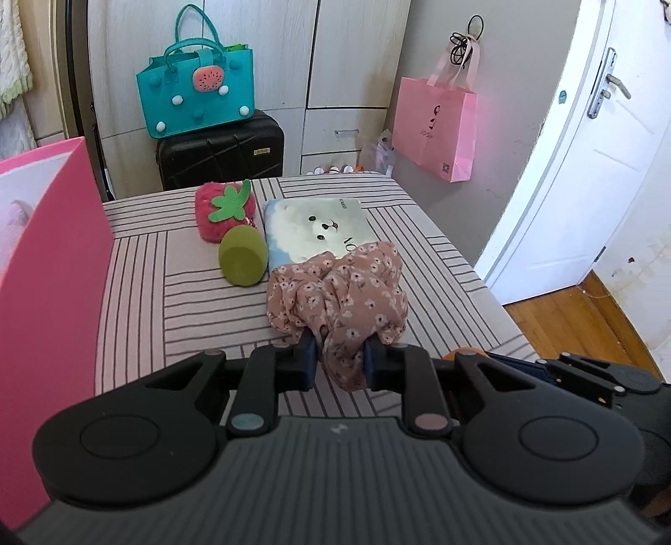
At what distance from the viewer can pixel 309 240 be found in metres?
0.266

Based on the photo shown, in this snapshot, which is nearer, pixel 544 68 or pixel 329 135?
pixel 544 68

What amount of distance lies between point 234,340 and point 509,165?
29.92 inches

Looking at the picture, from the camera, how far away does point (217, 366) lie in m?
0.087

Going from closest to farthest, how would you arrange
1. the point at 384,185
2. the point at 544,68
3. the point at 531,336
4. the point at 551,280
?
the point at 384,185 < the point at 544,68 < the point at 531,336 < the point at 551,280

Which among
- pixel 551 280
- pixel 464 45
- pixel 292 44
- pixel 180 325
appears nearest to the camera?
pixel 180 325

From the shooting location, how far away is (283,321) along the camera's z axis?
149 mm

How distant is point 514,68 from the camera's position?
0.585 m

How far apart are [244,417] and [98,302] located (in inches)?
8.49

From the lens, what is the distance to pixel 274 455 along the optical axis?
1.87 inches

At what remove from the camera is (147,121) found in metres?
0.629

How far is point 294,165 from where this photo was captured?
1152 millimetres

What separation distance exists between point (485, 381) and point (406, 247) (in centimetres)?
23.9

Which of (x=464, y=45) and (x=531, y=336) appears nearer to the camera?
(x=464, y=45)

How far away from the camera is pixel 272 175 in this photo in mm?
873

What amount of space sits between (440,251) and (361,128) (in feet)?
3.193

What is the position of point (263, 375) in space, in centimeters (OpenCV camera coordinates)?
(-2.1, 3.3, 8.4)

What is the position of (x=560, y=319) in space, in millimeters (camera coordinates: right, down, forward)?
(1014, 278, 1144)

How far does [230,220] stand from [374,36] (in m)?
0.992

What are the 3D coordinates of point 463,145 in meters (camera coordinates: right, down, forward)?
(0.339, -0.305, 0.759)

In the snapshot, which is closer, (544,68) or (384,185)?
(384,185)

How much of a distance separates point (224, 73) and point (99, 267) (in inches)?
25.44

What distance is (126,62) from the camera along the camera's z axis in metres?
0.605
